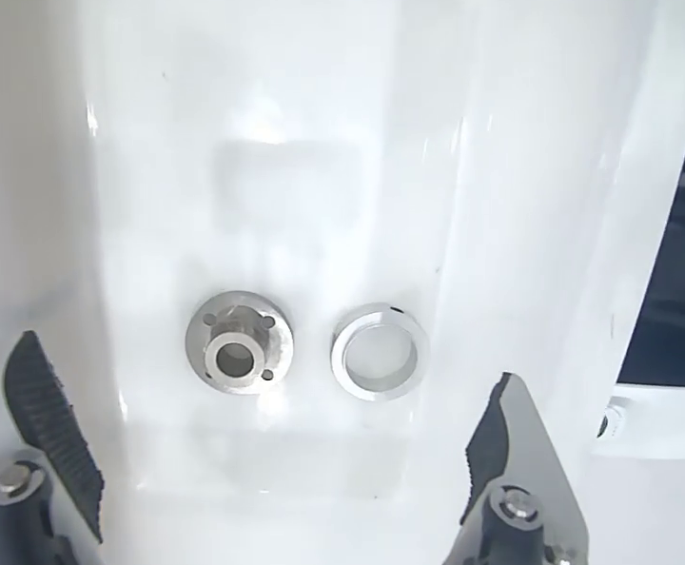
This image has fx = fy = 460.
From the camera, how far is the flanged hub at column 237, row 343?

approx. 21.6 centimeters

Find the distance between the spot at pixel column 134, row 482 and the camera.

approx. 24.7 centimeters

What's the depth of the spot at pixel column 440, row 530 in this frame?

approx. 27.7 centimeters

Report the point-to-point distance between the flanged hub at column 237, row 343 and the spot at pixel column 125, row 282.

approx. 6.7 centimeters

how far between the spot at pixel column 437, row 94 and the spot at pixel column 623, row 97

approx. 8.2 centimeters

